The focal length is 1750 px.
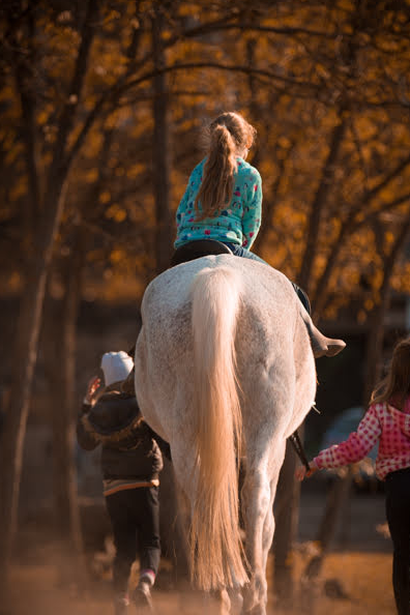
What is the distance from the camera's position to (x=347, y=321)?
1990 inches

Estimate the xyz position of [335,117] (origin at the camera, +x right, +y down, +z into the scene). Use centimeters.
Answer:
(128, -185, 1708)

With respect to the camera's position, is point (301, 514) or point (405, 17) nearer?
point (405, 17)

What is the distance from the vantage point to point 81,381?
50.2 m

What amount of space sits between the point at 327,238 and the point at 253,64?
446cm

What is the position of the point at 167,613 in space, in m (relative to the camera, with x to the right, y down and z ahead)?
(-0.31, 2.53, 14.46)

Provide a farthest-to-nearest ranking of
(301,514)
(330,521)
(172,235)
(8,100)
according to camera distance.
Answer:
(301,514), (8,100), (330,521), (172,235)

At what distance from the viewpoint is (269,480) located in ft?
27.8

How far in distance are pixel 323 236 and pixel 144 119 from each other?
288 cm

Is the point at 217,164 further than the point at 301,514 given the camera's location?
No

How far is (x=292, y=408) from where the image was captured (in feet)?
28.3

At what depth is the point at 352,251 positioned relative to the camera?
72.1ft

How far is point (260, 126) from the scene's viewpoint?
1823 centimetres

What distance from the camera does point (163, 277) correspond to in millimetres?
8708

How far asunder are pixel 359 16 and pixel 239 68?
1798 mm

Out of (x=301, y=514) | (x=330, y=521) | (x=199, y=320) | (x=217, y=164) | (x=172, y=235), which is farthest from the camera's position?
(x=301, y=514)

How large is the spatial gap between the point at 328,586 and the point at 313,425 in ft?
129

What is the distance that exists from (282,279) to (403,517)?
1715 millimetres

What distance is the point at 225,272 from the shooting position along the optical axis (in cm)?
820

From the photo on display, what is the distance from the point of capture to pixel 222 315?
7.83 m

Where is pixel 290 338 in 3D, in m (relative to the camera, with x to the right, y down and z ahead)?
(0.42, 0.15, 8.62)

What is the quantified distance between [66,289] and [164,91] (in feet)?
19.3

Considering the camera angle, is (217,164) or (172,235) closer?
(217,164)
